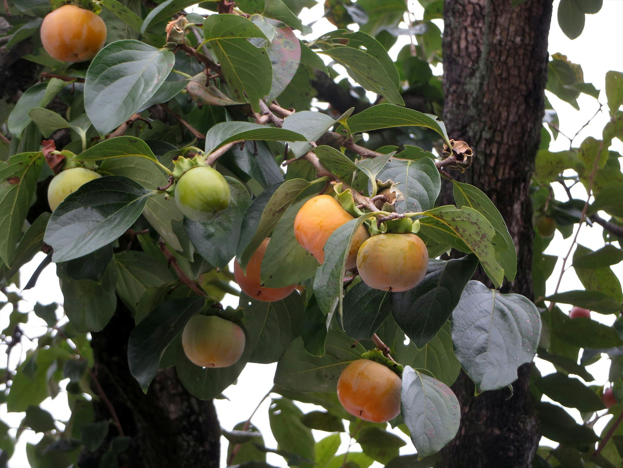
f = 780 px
1. Exceeds 5 cm in width: the broad oval leaf at (494,334)? Answer yes or no.
Yes.
2. The green leaf at (94,216) — how wide is it in reality? Answer in cm.
Somewhere near 5.7 cm.
3. For a 10 cm opening, is the persimmon fruit at (324,226) narrow enough? Answer yes or no.
Yes.
